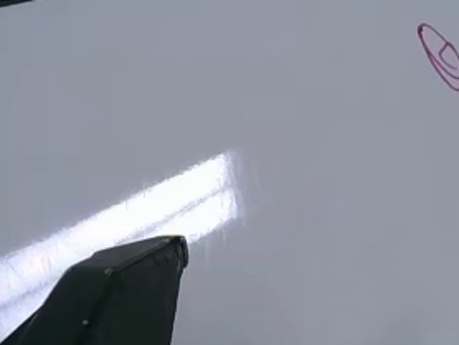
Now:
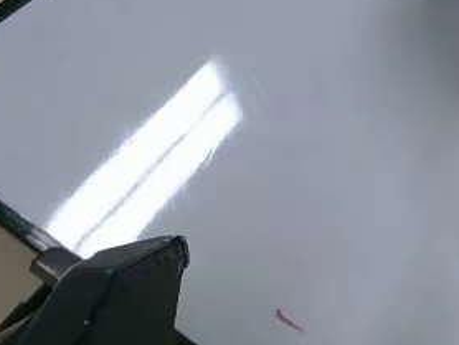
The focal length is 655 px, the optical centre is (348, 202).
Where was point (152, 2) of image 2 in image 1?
[154, 55]
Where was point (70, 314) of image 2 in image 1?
on the gripper
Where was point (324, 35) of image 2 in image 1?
[338, 153]
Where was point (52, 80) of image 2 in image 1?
out of view
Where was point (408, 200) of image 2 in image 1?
out of view
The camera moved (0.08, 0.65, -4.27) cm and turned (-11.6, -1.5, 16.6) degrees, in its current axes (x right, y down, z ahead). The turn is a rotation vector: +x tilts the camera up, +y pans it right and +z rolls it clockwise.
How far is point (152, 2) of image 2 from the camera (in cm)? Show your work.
In image 1: (154, 55)
Lens distortion: small
With the camera's turn undone = (154, 55) rotated by (11.6, 1.5, -16.6) degrees = (106, -25)
Disparity in x = 106 − 152 = -46 px
Pixels from centre = 106 − 348 = -242 px
Depth = (focal length × move right − pixels from centre × move ahead) ÷ disparity = (655 × 0.08 − (-242) × (-4.27)) ÷ (-46) = (52.4 − 1033.34) ÷ (-46) = -980.94 ÷ (-46) = 21.3 cm
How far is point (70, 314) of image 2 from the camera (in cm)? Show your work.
In image 1: it moves with the camera, so can't triangulate
Depth by eye ≈ 6.9 cm
